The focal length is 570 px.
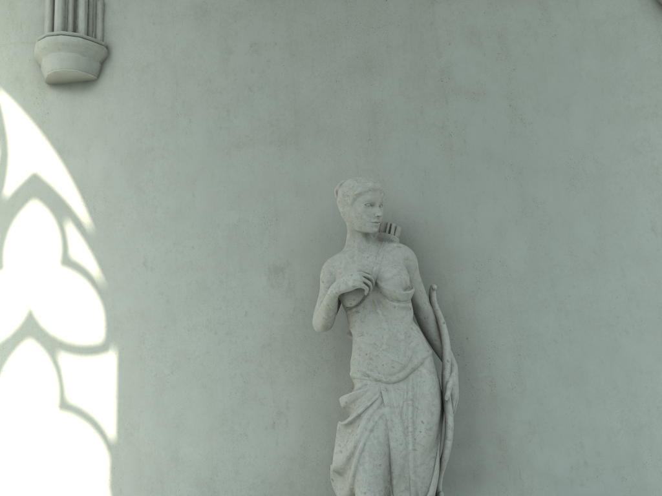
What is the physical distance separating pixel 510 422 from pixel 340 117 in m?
2.39

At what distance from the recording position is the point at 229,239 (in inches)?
161

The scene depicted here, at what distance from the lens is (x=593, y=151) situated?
3.93m

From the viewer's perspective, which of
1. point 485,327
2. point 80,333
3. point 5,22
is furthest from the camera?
point 5,22

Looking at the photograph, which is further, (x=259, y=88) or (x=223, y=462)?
(x=259, y=88)

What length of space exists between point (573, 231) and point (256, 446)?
2.57 meters

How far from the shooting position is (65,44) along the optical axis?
13.8 feet

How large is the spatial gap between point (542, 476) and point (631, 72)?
9.20 feet

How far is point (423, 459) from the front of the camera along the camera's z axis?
3227 millimetres

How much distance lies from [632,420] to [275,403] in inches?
90.4

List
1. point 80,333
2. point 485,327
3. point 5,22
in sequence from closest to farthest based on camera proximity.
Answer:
point 485,327
point 80,333
point 5,22

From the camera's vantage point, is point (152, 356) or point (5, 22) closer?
point (152, 356)

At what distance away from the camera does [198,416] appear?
3.90 m

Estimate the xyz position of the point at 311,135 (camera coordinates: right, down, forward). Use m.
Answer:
(-0.14, -0.81, 4.15)

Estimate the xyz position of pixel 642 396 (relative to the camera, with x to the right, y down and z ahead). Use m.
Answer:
(1.98, 0.94, 3.65)

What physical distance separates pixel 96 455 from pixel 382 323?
87.9 inches

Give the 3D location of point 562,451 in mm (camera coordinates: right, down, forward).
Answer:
(1467, 1295, 3640)

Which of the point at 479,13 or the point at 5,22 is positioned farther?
the point at 5,22

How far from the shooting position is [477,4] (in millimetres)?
4195

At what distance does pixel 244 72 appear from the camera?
4.29 m

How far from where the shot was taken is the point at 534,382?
12.2 feet

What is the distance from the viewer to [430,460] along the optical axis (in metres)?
3.26

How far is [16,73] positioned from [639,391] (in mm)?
5048
